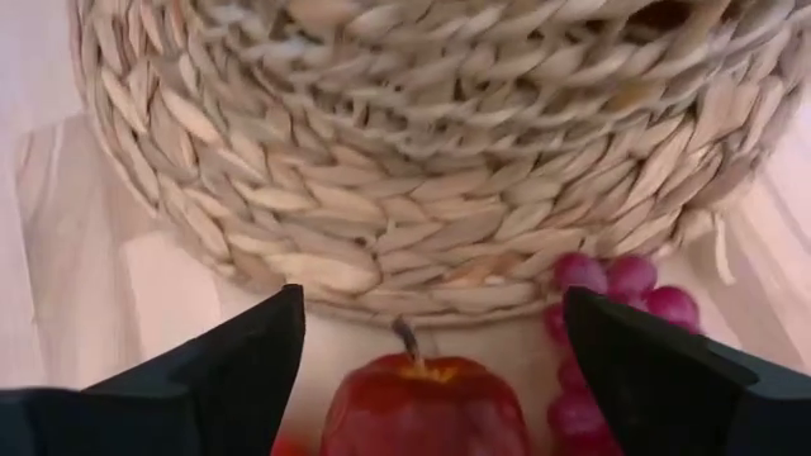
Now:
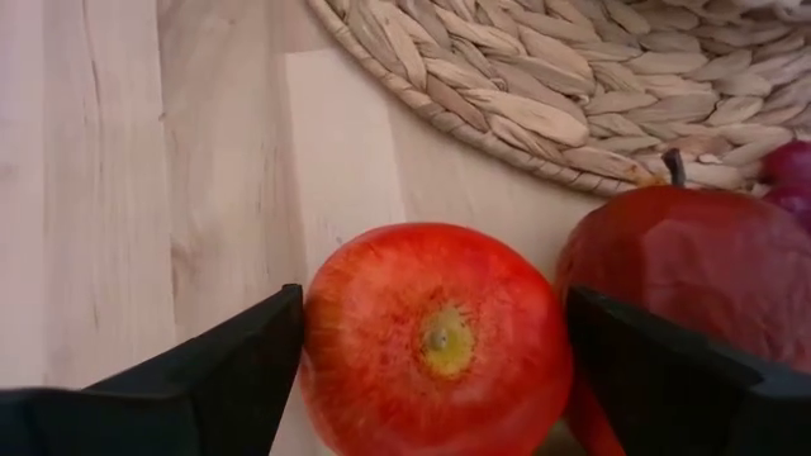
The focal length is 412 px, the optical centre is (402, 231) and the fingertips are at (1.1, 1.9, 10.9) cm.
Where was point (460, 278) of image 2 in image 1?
out of view
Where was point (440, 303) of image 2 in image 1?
out of view
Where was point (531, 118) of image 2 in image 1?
[318, 275]
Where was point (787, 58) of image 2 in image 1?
[569, 156]
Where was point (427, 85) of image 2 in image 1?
[232, 257]
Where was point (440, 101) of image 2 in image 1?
[244, 271]
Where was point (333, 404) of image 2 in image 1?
out of view
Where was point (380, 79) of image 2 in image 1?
[195, 256]
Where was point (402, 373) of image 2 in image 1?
out of view
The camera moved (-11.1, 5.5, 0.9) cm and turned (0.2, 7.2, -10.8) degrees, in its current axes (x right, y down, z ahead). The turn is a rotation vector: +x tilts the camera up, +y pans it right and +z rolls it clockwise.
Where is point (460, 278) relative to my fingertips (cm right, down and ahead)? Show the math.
Same point in image 1: out of view, so can't triangulate
Depth by eye ≈ 9.9 cm
Right of the camera = (x - centre x) × depth / focal length = (460 - 402) × 9.9 / 412 = 1.4 cm
Down from the camera = (y - centre y) × depth / focal length = (278 - 231) × 9.9 / 412 = 1.1 cm
From the fingertips = (right, down, depth) - fingertips = (1.4, 1.1, 9.9) - (1.1, 1.9, 10.9) = (0.3, -0.8, -1.0) cm
Is that point where the fingertips would close? maybe
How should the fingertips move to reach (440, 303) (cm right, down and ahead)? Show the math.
Same point in image 1: out of view, so can't triangulate
Depth by eye ≈ 9.7 cm
Right of the camera = (x - centre x) × depth / focal length = (440 - 402) × 9.7 / 412 = 0.9 cm
Down from the camera = (y - centre y) × depth / focal length = (303 - 231) × 9.7 / 412 = 1.7 cm
From the fingertips = (right, down, depth) - fingertips = (0.9, 1.7, 9.7) - (1.1, 1.9, 10.9) = (-0.2, -0.2, -1.2) cm
Is that point where the fingertips would close? yes
